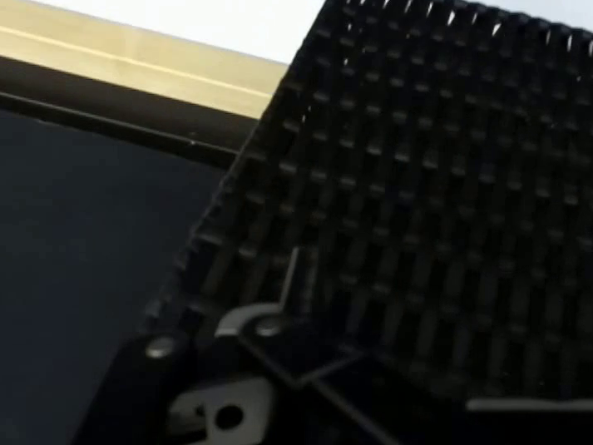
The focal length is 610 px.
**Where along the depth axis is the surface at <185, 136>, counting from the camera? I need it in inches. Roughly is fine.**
17 in.

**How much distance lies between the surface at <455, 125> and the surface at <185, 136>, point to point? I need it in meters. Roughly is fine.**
0.24 m.

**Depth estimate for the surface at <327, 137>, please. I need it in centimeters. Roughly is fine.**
22 cm.

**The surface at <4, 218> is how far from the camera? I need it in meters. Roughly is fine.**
0.39 m.

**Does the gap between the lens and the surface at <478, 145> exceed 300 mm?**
No.

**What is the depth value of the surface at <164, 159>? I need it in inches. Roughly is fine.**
17 in.

